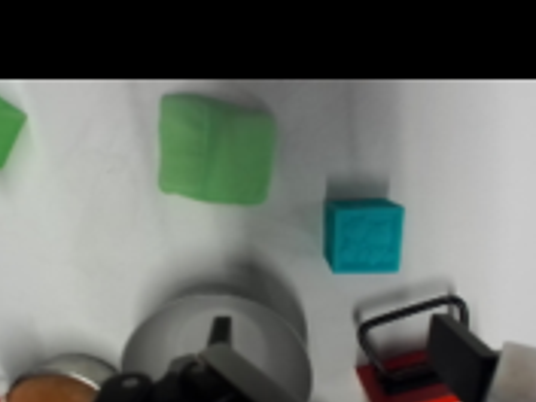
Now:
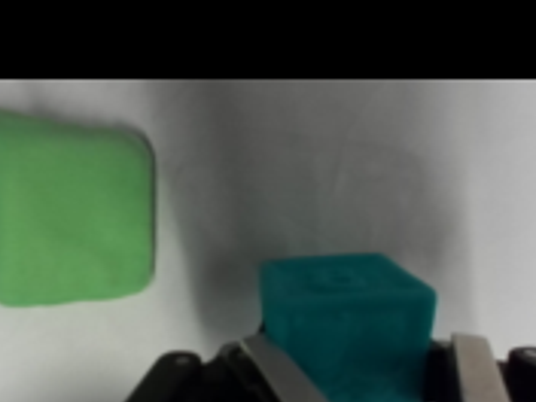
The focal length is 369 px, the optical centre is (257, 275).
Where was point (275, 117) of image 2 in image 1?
[345, 108]
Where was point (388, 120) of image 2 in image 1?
[406, 113]
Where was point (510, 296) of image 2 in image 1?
[466, 220]
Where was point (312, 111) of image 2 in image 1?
[365, 106]
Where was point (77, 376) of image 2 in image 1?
[214, 252]
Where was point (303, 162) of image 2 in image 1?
[357, 135]
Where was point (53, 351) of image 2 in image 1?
[202, 236]
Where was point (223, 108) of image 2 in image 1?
[317, 101]
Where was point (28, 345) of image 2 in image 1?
[189, 232]
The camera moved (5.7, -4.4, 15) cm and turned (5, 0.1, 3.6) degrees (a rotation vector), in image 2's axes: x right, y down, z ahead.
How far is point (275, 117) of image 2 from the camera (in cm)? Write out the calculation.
Same point in image 1: (345, 108)
Lens distortion: small
With the camera's turn undone = (345, 108) rotated by (-5, -0.1, -3.6) degrees = (332, 141)
Parallax in x = 332 - 275 = 57 px
Pixels from centre = 332 - 257 = 75 px
Depth = (focal length * move right - pixels from centre * move ahead) / parallax = (369 * 5.7 - 75 * 15) / 57 = (2103.3 - 1125) / 57 = 978.3 / 57 = 17.2 cm
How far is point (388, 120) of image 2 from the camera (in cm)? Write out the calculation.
Same point in image 1: (406, 113)
Lens distortion: small
With the camera's turn undone = (406, 113) rotated by (-5, -0.1, -3.6) degrees = (391, 142)
Parallax in y = 142 - 120 = 22 px
Pixels from centre = 142 - 275 = -133 px
Depth = (focal length * move down - pixels from centre * move ahead) / parallax = (369 * (-4.4) - (-133) * 15) / 22 = (-1623.6 - (-1995)) / 22 = 371.4 / 22 = 16.9 cm
